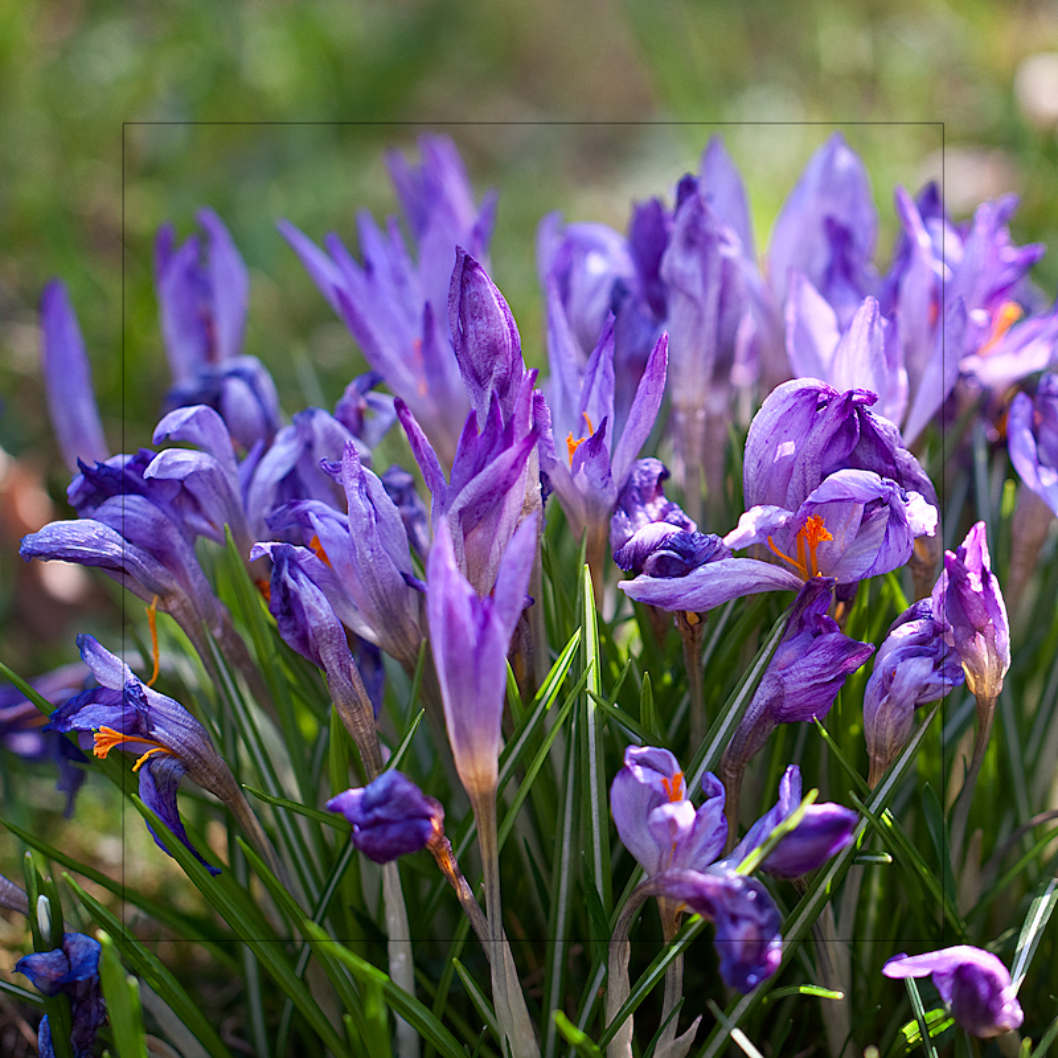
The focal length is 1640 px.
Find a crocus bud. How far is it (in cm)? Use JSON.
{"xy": [905, 683], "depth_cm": 21.4}
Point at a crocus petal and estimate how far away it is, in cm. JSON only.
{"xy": [69, 381], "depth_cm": 29.3}
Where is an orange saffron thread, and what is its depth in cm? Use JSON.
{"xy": [154, 639], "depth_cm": 23.3}
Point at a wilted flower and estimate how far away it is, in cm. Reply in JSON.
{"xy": [795, 680], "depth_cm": 21.4}
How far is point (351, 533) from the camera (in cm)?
21.9
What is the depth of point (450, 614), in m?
0.196
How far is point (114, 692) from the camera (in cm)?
22.5
